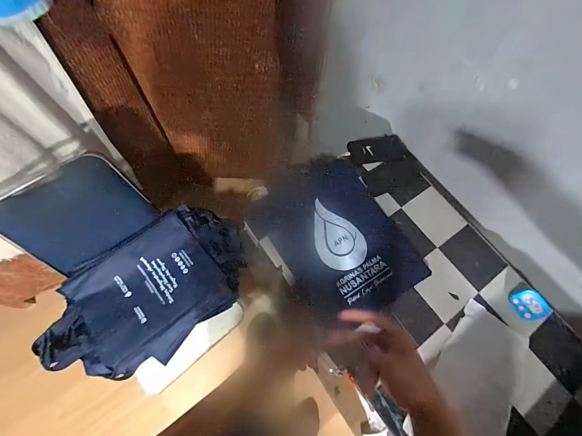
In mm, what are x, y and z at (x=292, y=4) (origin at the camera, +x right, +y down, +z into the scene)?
(4, -795, 1053)

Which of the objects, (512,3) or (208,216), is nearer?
(512,3)

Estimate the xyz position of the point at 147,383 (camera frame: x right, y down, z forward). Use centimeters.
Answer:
(-46.0, 53.3, 90.0)

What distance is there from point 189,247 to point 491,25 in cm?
99.8

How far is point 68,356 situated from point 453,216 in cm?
114.8

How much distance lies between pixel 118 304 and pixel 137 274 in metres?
0.104

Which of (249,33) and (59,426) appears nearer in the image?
(249,33)

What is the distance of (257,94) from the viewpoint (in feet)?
4.130

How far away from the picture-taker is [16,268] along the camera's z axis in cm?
111.3

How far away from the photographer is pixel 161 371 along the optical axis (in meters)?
0.914

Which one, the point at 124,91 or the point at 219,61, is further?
the point at 219,61

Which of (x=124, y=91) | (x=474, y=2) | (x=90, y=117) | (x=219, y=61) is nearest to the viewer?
(x=474, y=2)

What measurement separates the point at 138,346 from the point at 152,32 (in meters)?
1.073

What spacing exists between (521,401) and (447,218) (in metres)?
0.440

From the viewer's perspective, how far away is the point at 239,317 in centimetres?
101.5

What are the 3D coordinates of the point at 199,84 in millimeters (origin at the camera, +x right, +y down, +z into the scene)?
(-386, -561, 1184)

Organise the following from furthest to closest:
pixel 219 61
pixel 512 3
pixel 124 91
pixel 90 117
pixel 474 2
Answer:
pixel 219 61 > pixel 124 91 > pixel 90 117 > pixel 474 2 > pixel 512 3

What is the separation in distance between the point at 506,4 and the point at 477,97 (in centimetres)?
18.2

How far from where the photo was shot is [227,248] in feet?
3.365

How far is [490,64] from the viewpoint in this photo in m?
0.608

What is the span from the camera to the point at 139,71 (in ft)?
3.425

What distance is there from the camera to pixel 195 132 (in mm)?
1325

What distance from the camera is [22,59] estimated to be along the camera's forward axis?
0.682m
